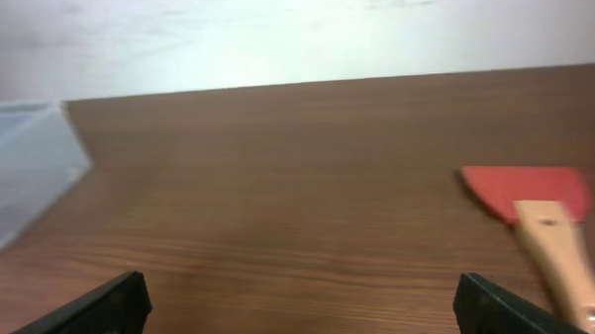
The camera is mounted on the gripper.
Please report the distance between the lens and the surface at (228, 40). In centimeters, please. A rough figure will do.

The depth is 57 cm.

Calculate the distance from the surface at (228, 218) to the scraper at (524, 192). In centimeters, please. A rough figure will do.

Best guess: 28 cm.

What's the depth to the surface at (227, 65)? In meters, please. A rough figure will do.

Roughly 0.60 m from the viewpoint.

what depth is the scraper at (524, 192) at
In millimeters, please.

The camera is 283 mm from the scraper at (524, 192).

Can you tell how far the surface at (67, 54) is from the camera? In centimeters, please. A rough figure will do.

Roughly 64 cm.

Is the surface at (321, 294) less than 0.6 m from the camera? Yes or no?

Yes.

